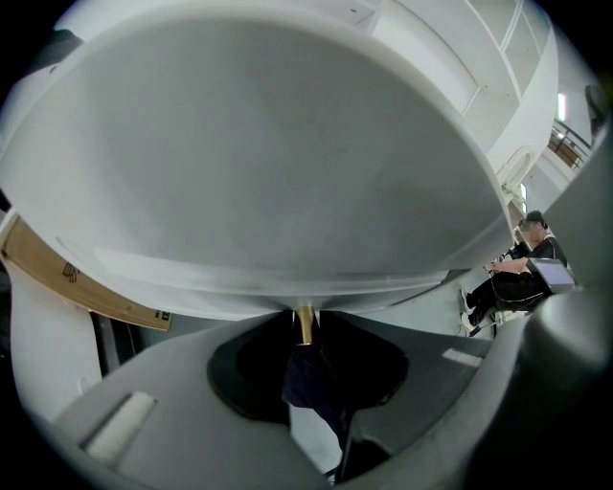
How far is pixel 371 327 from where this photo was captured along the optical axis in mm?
63

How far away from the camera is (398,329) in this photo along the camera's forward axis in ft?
0.186

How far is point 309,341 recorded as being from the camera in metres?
0.089
